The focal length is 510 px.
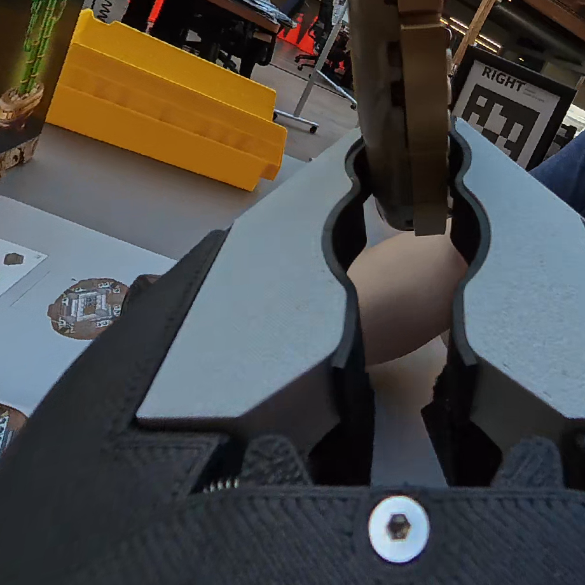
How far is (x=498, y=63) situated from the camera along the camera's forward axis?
0.908 meters

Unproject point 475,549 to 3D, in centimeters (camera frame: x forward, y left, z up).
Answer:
(5.3, -1.8, -2.4)

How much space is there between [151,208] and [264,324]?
511mm

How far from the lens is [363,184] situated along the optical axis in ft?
0.396

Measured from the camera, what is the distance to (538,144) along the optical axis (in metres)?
0.901

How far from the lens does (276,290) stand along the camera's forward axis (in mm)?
87

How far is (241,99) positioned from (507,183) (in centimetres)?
78.1

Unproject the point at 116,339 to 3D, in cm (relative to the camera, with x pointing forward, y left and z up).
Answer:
(8.6, 2.4, -0.5)

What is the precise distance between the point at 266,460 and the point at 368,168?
0.230ft

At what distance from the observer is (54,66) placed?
0.494 m

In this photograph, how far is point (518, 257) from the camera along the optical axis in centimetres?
8.2

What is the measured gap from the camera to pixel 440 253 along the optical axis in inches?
16.91

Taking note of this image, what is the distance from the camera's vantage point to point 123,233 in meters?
0.511

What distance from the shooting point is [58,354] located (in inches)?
14.68

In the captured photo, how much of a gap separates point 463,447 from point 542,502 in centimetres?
38.9

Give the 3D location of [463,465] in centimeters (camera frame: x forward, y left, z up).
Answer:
(41.2, -13.4, -12.7)
